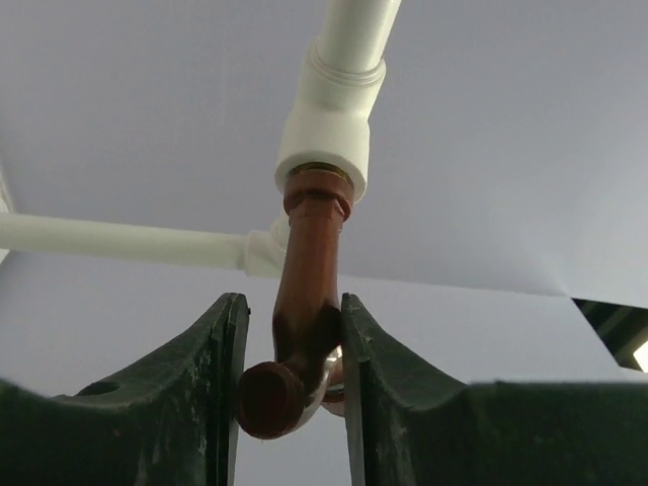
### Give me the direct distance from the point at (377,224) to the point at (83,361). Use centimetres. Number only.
45.0

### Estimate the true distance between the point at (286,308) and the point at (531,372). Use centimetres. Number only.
64.4

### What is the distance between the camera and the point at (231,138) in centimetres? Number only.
56.9

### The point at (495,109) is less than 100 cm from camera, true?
Yep.

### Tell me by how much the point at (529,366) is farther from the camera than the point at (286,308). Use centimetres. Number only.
53.8

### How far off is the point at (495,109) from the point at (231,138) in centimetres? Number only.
33.7

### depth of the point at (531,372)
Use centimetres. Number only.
66.6

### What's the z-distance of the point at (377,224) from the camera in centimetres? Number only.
67.5

